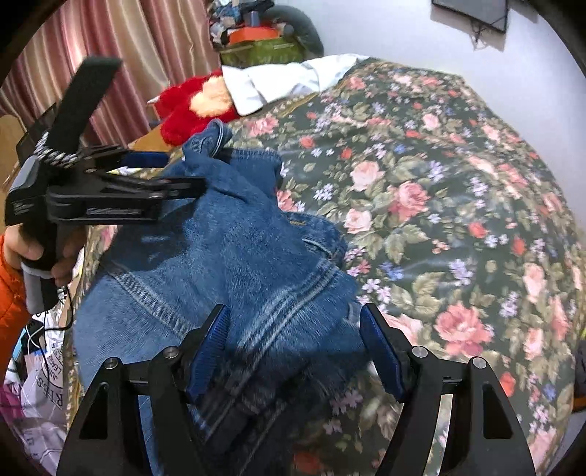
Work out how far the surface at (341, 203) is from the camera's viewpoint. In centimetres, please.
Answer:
around 27.1 cm
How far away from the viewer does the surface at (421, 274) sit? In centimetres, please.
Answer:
around 19.3 cm
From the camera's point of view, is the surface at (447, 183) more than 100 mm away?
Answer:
yes
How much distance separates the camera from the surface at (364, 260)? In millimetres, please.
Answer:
around 224 mm
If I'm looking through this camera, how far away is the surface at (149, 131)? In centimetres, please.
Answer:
around 113.9 cm
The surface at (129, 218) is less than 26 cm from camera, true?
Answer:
yes
